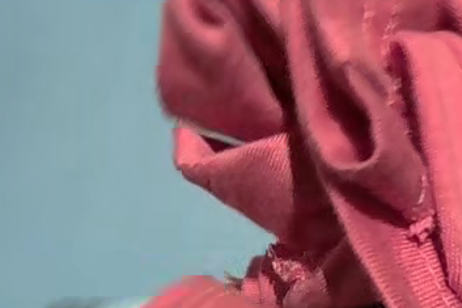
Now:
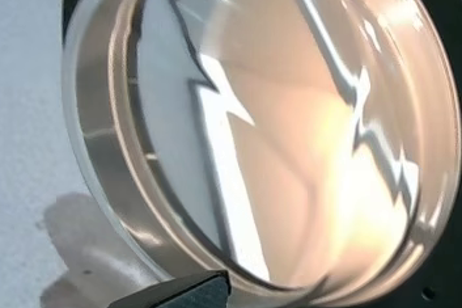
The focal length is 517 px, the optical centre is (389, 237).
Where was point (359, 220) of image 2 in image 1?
out of view
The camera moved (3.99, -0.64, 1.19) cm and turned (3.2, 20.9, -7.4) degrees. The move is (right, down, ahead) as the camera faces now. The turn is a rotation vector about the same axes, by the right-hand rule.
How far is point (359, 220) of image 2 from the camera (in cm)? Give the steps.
Match in image 1: out of view, so can't triangulate
Depth by eye ≈ 33.3 cm
